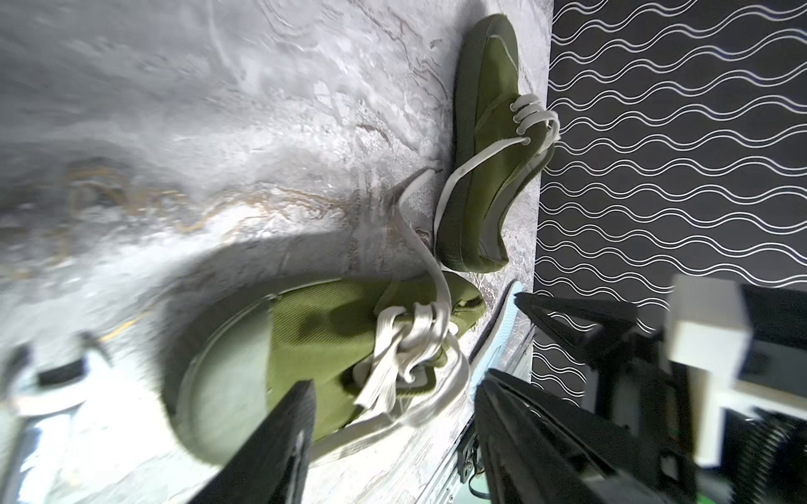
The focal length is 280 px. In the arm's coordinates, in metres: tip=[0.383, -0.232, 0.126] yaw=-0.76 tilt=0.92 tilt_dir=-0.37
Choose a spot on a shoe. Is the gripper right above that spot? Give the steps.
Shoe: pixel (314, 332)
Spot straight below the gripper: (272, 323)
Offset right in the picture ≈ 0.019 m
Offset up in the picture ≈ -0.010 m
Picture right, in the arm's axes = (cos(yaw), sin(yaw)) = (cos(-0.76), sin(-0.76)) = (0.725, -0.689)
Picture up, in the arm's axes = (-sin(yaw), cos(yaw)) = (0.689, 0.725)
Move = offset right × picture right + offset up × picture up = 0.019 × (0.725, -0.689) + (-0.010) × (0.689, 0.725) = (0.007, -0.020) m
New position = tip + move = (0.383, -0.232) + (0.007, -0.020) = (0.390, -0.252) m
Distance to move = √(0.007² + (-0.020)²) = 0.021 m
Lined up (within 0.02 m)? 0.021 ≥ 0.02, so no
